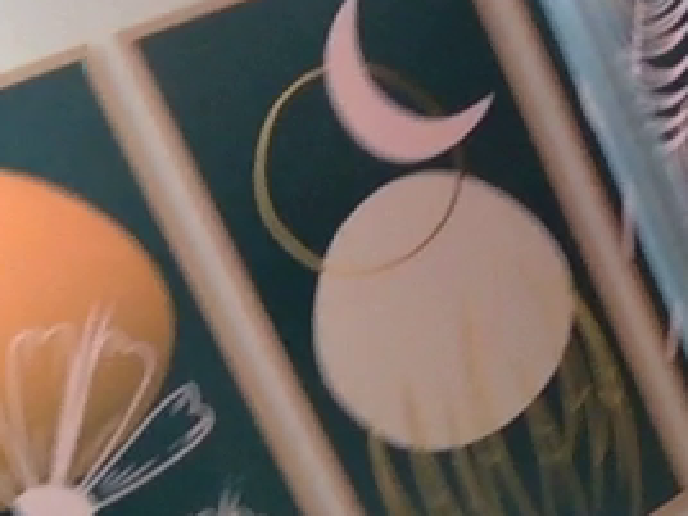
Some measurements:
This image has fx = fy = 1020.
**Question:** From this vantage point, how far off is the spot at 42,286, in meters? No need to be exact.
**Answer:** 0.83

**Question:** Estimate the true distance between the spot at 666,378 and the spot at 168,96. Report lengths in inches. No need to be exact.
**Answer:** 22

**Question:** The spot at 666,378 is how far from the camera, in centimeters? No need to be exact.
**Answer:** 100

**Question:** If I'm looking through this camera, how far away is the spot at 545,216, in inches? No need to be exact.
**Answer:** 38

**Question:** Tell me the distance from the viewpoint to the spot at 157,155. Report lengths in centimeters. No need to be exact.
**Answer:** 86

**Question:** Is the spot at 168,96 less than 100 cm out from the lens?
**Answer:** Yes.

